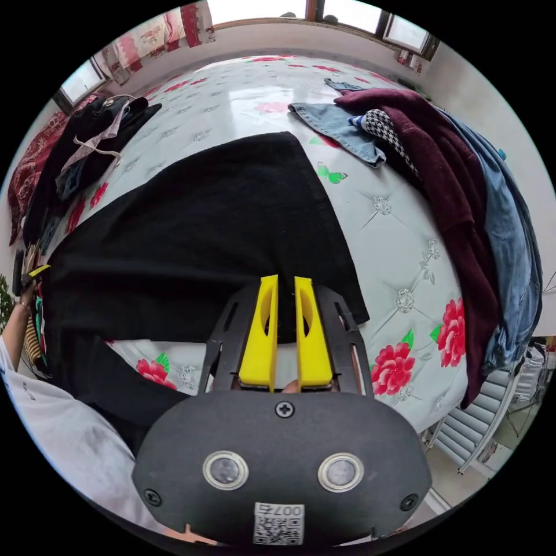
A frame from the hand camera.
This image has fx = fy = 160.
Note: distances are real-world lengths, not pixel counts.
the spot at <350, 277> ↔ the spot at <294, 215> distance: 10.8 centimeters.
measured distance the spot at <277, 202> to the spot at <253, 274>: 10.3 centimeters.
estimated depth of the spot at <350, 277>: 19.9 centimeters.
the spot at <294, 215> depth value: 20.4 centimeters.
